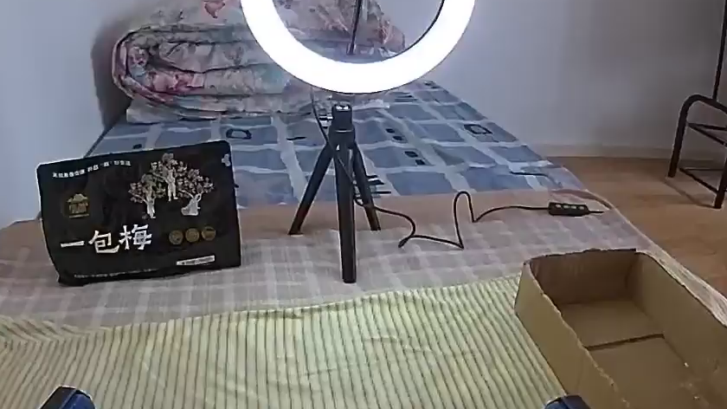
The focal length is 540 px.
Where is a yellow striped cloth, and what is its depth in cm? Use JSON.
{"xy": [226, 373], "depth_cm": 47.3}
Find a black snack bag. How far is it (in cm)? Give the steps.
Location: (141, 212)
Edge pixels: (132, 152), (146, 276)
Size in the image = √((146 − 132)² + (276 − 152)²) = 125 px
Actual size ≈ 14.6 cm
Distance = focal length × actual size / size in the image = 540 × 14.6 / 125 = 63.1 cm
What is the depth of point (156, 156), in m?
0.589
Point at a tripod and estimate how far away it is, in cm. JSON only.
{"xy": [345, 195], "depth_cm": 62.4}
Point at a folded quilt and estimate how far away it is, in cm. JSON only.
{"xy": [217, 56], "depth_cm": 124.5}
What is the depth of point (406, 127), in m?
1.224
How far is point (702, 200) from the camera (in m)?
1.649
